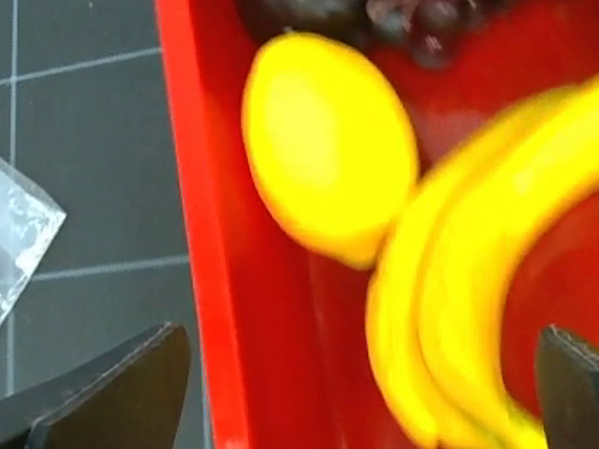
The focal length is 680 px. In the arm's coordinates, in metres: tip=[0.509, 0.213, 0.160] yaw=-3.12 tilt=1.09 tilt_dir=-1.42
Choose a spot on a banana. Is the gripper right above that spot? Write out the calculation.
Banana: pixel (506, 250)
Spot straight below the gripper: (421, 366)
Error right in the image ≈ 0.031 m
Error up in the image ≈ 0.035 m
Image right, in the arm's axes = (cos(yaw), sin(yaw)) = (cos(-3.12), sin(-3.12)) = (-1.000, -0.022)
Image up, in the arm's axes = (-sin(yaw), cos(yaw)) = (0.022, -1.000)
Move = error right × image right + error up × image up = 0.031 × (-1.000, -0.022) + 0.035 × (0.022, -1.000) = (-0.030, -0.036) m
New position = tip + move = (0.509, 0.213) + (-0.030, -0.036) = (0.479, 0.177) m
Length of the move = √((-0.030)² + (-0.036)²) = 0.047 m
Lined up (within 0.02 m)? 0.047 ≥ 0.02, so no
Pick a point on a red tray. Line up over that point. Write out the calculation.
Red tray: pixel (188, 198)
Spot straight below the gripper: (421, 366)
Error right in the image ≈ -0.076 m
Error up in the image ≈ 0.057 m
Image right, in the arm's axes = (cos(yaw), sin(yaw)) = (cos(-3.12), sin(-3.12)) = (-1.000, -0.022)
Image up, in the arm's axes = (-sin(yaw), cos(yaw)) = (0.022, -1.000)
Move = error right × image right + error up × image up = -0.076 × (-1.000, -0.022) + 0.057 × (0.022, -1.000) = (0.077, -0.055) m
New position = tip + move = (0.509, 0.213) + (0.077, -0.055) = (0.586, 0.158) m
Length of the move = √(0.077² + (-0.055)²) = 0.095 m
Lined up before moving (within 0.02 m)? 0.095 ≥ 0.02, so no
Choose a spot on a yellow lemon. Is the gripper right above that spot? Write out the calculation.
Yellow lemon: pixel (326, 147)
Spot straight below the gripper: (421, 366)
Error right in the image ≈ -0.031 m
Error up in the image ≈ 0.077 m
Image right, in the arm's axes = (cos(yaw), sin(yaw)) = (cos(-3.12), sin(-3.12)) = (-1.000, -0.022)
Image up, in the arm's axes = (-sin(yaw), cos(yaw)) = (0.022, -1.000)
Move = error right × image right + error up × image up = -0.031 × (-1.000, -0.022) + 0.077 × (0.022, -1.000) = (0.033, -0.076) m
New position = tip + move = (0.509, 0.213) + (0.033, -0.076) = (0.542, 0.137) m
Length of the move = √(0.033² + (-0.076)²) = 0.083 m
Lined up (within 0.02 m)? 0.083 ≥ 0.02, so no
